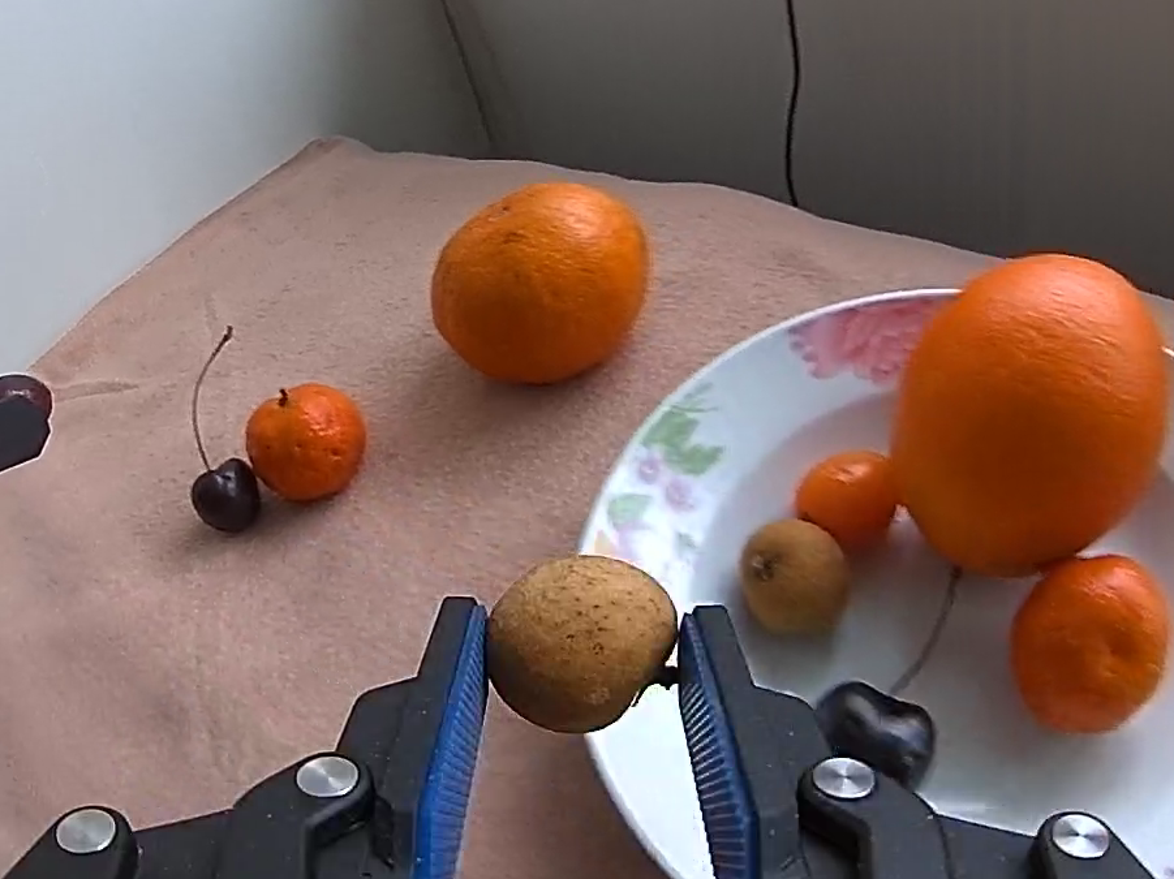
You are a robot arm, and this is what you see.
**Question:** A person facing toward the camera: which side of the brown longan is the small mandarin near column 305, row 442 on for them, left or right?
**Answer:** right

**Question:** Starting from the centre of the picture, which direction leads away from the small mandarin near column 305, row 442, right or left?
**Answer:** right

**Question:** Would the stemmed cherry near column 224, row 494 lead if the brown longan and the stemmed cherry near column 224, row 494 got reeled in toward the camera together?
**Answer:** no

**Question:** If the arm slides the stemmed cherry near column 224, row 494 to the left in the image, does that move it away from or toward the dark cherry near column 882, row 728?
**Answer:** away from

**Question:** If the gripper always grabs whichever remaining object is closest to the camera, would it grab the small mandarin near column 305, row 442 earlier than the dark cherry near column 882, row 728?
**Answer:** no

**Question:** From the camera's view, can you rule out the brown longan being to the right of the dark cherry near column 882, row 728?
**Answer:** yes

